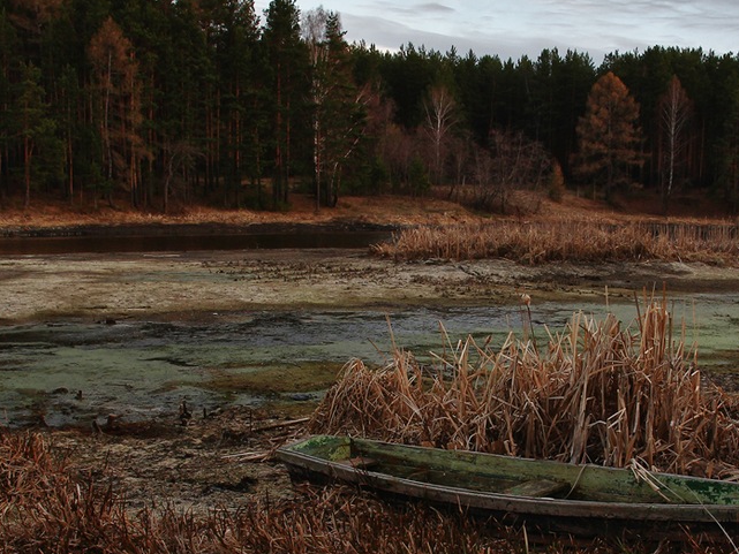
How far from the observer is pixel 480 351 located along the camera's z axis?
809 cm

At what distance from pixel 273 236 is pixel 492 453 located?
1434 inches

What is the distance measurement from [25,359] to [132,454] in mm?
5036

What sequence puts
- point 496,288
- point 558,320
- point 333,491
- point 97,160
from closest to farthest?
point 333,491, point 558,320, point 496,288, point 97,160

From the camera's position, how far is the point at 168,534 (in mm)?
5148

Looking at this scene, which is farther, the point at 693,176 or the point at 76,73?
the point at 693,176

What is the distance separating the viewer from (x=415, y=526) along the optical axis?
521cm

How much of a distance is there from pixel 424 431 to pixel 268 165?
49.2 m

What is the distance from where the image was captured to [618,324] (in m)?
6.78

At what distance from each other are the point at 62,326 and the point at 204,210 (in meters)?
38.5

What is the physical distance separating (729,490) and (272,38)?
54863mm

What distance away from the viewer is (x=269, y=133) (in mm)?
55537

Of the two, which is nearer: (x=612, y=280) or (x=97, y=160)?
(x=612, y=280)

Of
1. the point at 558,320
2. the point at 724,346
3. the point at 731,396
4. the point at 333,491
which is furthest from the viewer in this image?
the point at 558,320

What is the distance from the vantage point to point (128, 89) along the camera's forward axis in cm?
5008

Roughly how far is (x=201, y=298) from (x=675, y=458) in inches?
524

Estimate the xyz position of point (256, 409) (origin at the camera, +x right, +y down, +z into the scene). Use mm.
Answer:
(-1156, 1373, 9282)

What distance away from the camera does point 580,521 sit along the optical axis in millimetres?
4866

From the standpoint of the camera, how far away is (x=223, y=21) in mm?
58017

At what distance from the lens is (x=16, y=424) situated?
8.91 meters

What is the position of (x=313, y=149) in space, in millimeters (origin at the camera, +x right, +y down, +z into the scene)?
(-3414, -7872, 56411)

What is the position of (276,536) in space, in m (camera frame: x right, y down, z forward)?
(-0.52, 1.46, 5.01)

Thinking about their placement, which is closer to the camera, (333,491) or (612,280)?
(333,491)
